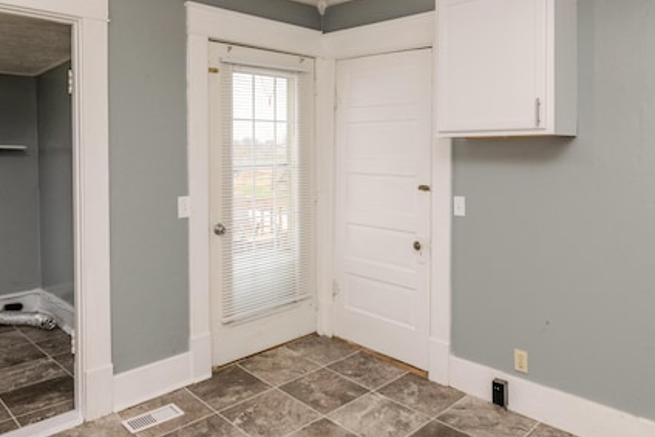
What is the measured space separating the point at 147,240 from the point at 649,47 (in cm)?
276

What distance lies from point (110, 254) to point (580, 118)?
2.58 meters

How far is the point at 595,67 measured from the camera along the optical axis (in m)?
2.48

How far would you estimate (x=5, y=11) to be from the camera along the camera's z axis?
2274 millimetres

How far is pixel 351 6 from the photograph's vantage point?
356 centimetres

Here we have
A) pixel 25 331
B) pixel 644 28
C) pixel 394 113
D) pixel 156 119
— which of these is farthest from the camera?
pixel 25 331

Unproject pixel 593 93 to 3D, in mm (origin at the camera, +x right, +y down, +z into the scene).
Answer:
(1312, -623, 2500)

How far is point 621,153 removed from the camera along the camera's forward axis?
8.03ft

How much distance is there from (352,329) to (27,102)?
378cm

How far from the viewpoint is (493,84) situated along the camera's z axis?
8.27 feet

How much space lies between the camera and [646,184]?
2394 mm

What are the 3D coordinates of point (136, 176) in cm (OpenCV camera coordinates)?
(-109, -24, 281)

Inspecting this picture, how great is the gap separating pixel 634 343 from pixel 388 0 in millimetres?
2472

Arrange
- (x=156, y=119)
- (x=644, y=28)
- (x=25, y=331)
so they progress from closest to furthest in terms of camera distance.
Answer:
1. (x=644, y=28)
2. (x=156, y=119)
3. (x=25, y=331)

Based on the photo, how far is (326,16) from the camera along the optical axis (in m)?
3.74

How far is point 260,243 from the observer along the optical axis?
3.54 metres

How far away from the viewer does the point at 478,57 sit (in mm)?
2561

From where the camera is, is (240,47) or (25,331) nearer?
(240,47)

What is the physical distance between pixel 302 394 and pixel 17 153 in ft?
12.0

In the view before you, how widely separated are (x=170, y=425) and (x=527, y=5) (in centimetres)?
279

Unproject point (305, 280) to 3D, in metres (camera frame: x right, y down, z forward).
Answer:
(-0.18, 0.47, 3.87)

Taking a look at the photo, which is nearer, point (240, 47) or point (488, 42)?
point (488, 42)

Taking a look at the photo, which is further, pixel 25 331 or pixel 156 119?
pixel 25 331
